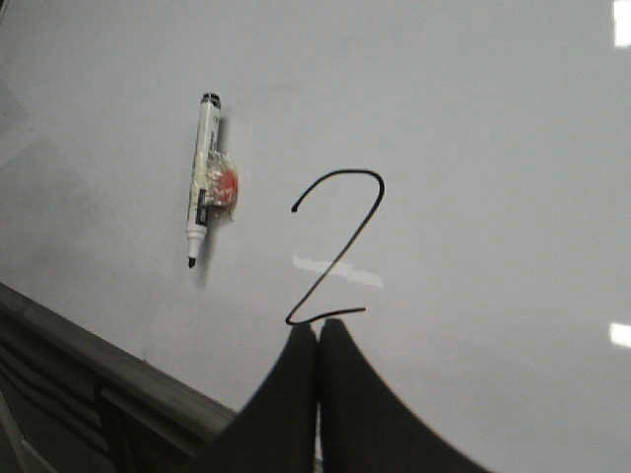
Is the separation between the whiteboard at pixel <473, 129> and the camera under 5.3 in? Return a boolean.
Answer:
False
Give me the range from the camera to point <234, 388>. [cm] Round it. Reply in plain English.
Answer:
Relative to the camera, point <234, 388> sits at a depth of 33 cm.
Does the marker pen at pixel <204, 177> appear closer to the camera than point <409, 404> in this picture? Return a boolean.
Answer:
False
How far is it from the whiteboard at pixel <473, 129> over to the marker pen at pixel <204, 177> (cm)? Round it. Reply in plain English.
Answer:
The estimated distance from the marker pen at pixel <204, 177> to the whiteboard at pixel <473, 129> is 19 cm.
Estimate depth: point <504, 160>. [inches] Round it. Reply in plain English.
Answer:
Point <504, 160> sits 10 in from the camera.
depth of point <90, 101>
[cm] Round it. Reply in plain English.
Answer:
The camera is separated from point <90, 101> by 53 cm.
